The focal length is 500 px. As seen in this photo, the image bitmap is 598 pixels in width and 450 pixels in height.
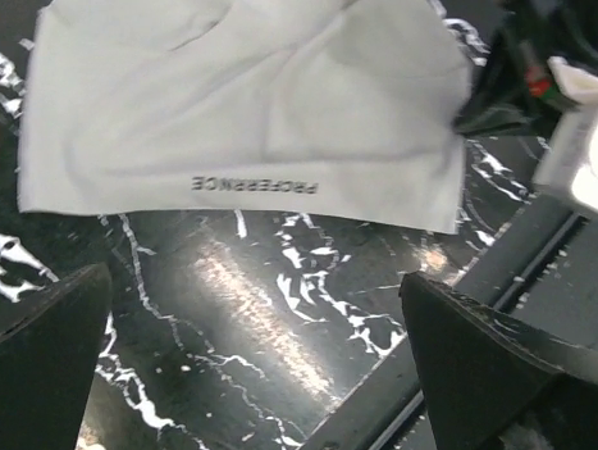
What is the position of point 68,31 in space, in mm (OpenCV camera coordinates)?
(-142, -119, 294)

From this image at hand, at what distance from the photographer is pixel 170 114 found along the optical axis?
0.306 meters

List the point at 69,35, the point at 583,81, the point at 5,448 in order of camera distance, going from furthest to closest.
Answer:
the point at 69,35
the point at 583,81
the point at 5,448

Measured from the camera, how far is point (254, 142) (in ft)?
1.048

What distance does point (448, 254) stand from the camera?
0.351 m

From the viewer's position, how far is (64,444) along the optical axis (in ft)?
0.366

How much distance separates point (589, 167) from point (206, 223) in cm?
19.9

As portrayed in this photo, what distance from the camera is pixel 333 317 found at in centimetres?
31.9

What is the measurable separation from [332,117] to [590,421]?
287 mm

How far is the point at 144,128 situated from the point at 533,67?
21.7 centimetres

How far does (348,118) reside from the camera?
0.342 m

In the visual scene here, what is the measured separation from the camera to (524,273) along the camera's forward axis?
1.218 ft

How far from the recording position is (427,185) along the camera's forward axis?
35.4cm

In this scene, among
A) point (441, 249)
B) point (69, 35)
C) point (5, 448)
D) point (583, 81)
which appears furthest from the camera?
point (441, 249)

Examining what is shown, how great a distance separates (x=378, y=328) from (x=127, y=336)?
0.156 meters

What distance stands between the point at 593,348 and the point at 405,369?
0.148m

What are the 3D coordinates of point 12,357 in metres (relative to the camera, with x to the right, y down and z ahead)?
(-0.051, 0.024, 0.086)

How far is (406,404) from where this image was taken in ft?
1.073

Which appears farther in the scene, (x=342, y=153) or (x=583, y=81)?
(x=342, y=153)

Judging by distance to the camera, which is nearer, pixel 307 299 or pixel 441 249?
pixel 307 299

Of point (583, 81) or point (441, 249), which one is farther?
point (441, 249)

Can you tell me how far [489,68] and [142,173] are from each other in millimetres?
232

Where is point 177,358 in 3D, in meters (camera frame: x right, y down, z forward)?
(-0.070, 0.077, 0.286)
